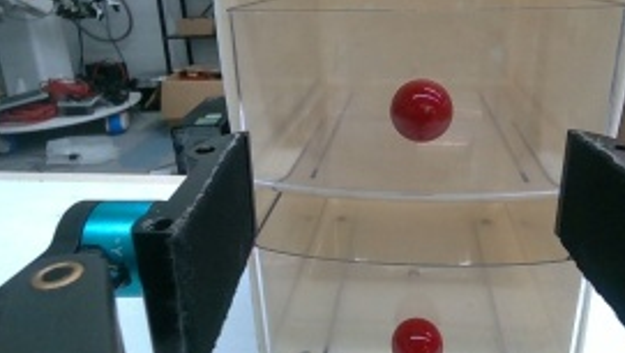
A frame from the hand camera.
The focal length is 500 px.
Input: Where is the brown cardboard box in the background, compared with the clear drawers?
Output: To the left, behind them
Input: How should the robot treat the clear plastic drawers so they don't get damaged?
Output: Gently, without scratching or forcing them
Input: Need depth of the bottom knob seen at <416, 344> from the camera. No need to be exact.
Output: 0.16 metres
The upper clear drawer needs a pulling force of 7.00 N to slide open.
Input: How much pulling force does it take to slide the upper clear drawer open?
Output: 7.00 N
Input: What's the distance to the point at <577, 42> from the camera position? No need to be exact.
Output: 0.14 metres
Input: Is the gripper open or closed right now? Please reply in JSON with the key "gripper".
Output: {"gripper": "open"}
